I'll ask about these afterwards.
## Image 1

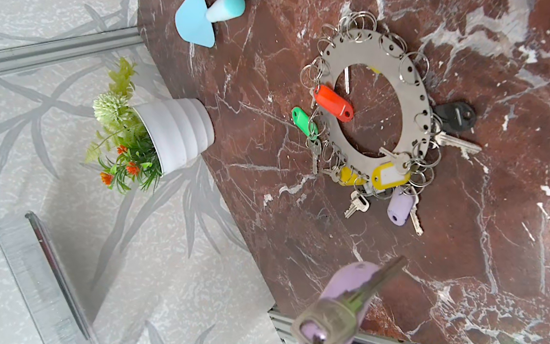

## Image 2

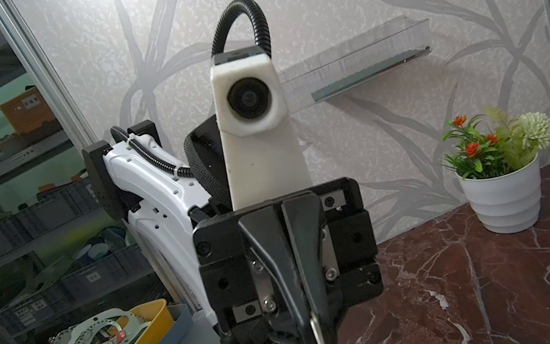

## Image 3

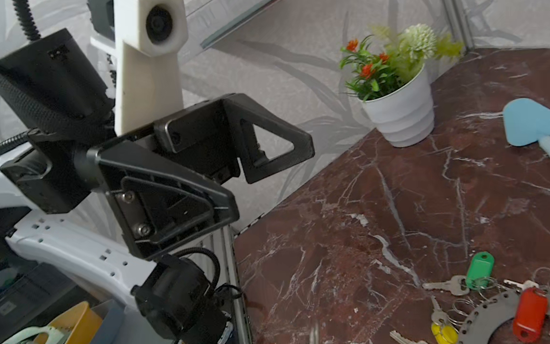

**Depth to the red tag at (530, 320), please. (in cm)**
The camera sees the red tag at (530, 320) at a depth of 27.3 centimeters.

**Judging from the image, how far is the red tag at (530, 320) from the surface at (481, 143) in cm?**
The red tag at (530, 320) and the surface at (481, 143) sit about 28.9 centimeters from each other.

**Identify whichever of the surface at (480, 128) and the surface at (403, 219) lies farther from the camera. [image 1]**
Looking at the surface at (480, 128) and the surface at (403, 219), the one further back is the surface at (403, 219).

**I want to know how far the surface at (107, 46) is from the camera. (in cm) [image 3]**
The depth at the surface at (107, 46) is 20.1 centimeters.

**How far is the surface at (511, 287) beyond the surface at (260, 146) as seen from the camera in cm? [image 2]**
The surface at (511, 287) sits deeper in the scene than the surface at (260, 146), by 26.1 centimeters.

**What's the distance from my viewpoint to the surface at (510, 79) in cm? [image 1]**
The range from the camera to the surface at (510, 79) is 19.7 centimeters.

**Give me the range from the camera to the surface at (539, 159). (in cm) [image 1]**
The surface at (539, 159) lies at roughly 19.9 centimeters from the camera.

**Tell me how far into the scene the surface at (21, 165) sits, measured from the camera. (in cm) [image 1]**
The surface at (21, 165) lies at roughly 72.1 centimeters from the camera.

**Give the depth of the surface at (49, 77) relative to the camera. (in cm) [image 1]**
Looking through the camera, the surface at (49, 77) is about 77.6 centimeters away.

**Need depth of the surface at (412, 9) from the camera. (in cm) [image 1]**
Measured from the camera, the surface at (412, 9) is 23.6 centimeters away.

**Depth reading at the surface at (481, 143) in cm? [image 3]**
By my estimate, the surface at (481, 143) is 48.7 centimeters from the camera.

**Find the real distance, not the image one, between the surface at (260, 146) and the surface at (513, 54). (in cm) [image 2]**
The segment joining the surface at (260, 146) and the surface at (513, 54) has a length of 76.2 centimeters.

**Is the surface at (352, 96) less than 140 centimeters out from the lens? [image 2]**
Yes.

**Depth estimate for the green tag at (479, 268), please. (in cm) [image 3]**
The green tag at (479, 268) lies at roughly 34.3 centimeters from the camera.

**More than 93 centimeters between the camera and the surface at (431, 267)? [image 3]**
No.

